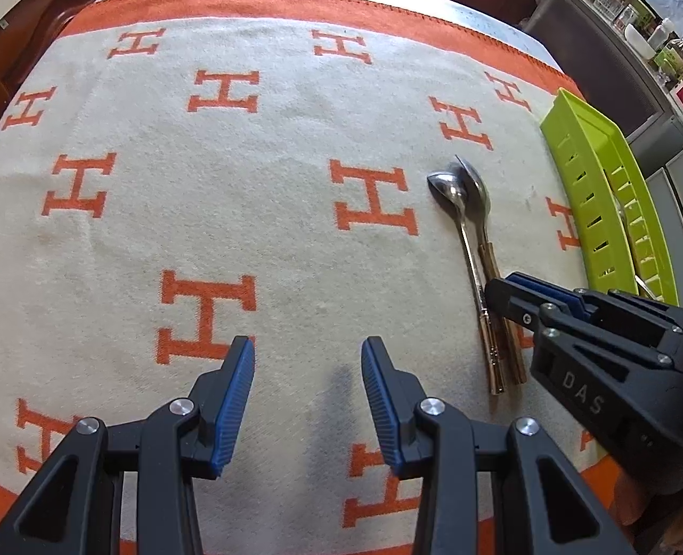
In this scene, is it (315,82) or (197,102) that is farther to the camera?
(315,82)

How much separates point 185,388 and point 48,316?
0.085 metres

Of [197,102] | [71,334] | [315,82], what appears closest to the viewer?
[71,334]

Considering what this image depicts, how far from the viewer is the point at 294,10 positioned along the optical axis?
22.5 centimetres

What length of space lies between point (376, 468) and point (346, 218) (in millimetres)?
127

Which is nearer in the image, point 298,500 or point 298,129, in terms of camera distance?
point 298,500

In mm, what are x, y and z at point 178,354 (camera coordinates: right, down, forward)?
(-72, 36, 130)

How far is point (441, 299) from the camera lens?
0.169 meters

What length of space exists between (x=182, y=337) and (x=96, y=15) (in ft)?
1.147

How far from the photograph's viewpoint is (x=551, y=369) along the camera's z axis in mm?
93

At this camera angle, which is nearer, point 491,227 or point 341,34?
point 491,227

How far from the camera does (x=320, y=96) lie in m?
0.193

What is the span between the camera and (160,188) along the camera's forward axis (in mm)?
150

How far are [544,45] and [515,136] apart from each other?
889mm

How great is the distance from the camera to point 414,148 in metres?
0.197

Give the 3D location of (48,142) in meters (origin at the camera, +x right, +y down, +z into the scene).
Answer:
(-0.194, -0.088, 0.138)

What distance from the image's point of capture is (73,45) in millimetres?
164

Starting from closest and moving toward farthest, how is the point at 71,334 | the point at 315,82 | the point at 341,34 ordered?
the point at 71,334 < the point at 315,82 < the point at 341,34

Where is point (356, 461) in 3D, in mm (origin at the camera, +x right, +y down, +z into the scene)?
(9, 85, 135)

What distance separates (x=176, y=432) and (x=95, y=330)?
0.094 m

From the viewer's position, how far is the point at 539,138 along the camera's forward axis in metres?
0.245

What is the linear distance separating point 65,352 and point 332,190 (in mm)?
164

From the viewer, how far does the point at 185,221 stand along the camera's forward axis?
149 millimetres
